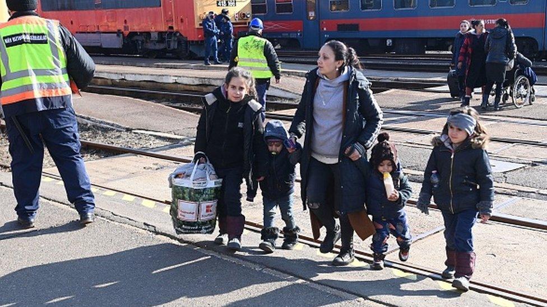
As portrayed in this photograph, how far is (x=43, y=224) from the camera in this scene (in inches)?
245

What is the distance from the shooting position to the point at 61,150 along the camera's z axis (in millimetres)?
5996

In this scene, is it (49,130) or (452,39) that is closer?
(49,130)

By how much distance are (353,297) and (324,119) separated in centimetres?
132

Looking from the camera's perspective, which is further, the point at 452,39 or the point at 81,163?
the point at 452,39

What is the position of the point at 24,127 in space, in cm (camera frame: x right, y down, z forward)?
(-209, -22, 595)

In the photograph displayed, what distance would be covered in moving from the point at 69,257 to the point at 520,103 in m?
10.0

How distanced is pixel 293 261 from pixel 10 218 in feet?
9.31

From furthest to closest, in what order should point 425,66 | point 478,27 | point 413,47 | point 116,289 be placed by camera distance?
point 413,47 → point 425,66 → point 478,27 → point 116,289

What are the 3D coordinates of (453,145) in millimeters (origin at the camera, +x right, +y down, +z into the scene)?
(1204, -53, 4727)

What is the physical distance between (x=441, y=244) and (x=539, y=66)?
16.9 meters

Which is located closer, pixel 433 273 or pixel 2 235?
pixel 433 273

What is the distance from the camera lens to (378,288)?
464cm

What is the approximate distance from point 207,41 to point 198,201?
17.7m

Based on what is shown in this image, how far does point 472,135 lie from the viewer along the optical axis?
4.64 meters

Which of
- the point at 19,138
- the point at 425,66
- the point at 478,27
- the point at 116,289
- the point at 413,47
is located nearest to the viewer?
the point at 116,289

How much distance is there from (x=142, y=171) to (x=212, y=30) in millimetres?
14013

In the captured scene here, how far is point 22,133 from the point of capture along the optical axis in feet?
19.4

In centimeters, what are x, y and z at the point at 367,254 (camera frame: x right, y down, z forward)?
(72, 77, 539)

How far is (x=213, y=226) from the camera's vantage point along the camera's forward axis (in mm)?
5516

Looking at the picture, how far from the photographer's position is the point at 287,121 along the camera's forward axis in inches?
504

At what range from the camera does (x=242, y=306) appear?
4.43 meters

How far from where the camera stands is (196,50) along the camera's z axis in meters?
26.3
